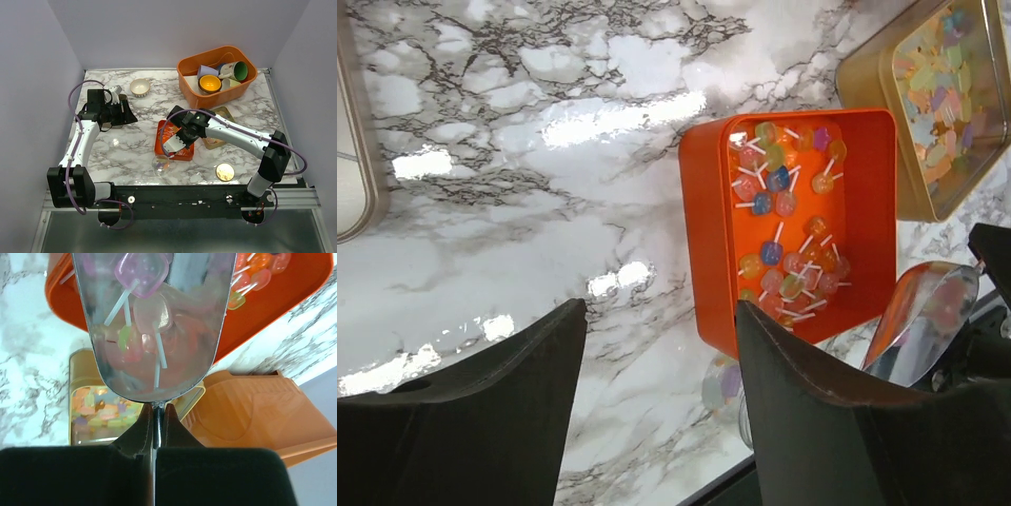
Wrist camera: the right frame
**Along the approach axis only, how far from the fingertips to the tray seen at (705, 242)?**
4.9 in

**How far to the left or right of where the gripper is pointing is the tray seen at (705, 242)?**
Right: 1.1 in

